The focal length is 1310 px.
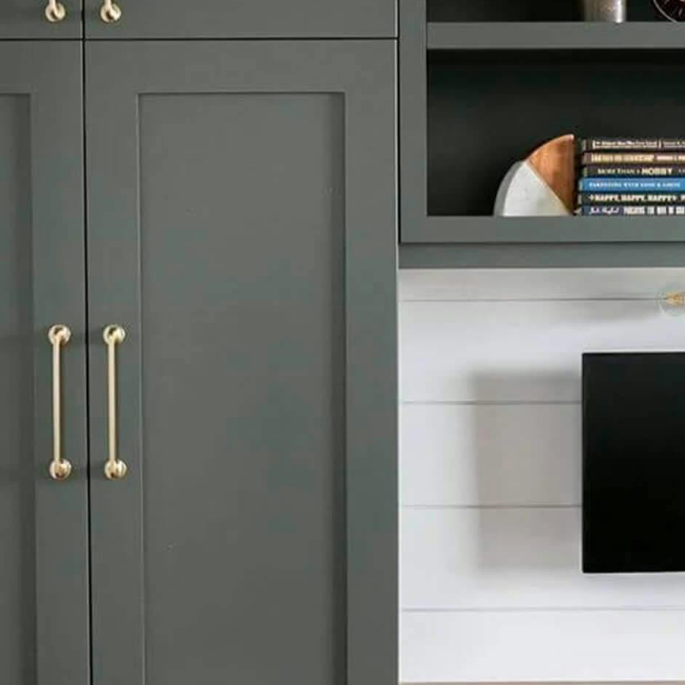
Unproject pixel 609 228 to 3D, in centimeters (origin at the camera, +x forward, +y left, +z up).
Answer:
(199, -40, 17)

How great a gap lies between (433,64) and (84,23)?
0.63m

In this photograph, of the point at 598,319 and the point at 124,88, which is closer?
the point at 124,88

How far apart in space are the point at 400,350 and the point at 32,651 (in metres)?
0.81

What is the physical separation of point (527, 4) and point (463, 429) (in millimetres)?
755

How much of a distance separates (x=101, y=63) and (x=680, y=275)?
1.07m

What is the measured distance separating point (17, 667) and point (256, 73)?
96 cm

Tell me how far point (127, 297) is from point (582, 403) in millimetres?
831

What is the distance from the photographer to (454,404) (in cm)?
234

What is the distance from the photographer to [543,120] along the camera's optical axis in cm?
226

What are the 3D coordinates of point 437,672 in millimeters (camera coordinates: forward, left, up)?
(2367, -168, -586)

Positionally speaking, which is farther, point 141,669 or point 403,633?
point 403,633

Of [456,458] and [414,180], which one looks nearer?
[414,180]

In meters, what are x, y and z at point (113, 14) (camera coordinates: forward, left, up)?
(1.88, 0.33, 0.48)

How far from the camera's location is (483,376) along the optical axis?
92.0 inches

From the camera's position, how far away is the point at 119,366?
1.94 m

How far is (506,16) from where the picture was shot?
226 cm

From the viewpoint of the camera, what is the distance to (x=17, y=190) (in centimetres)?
193

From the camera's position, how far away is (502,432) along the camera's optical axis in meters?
2.35

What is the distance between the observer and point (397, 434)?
1999 mm

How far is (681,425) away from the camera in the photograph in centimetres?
224
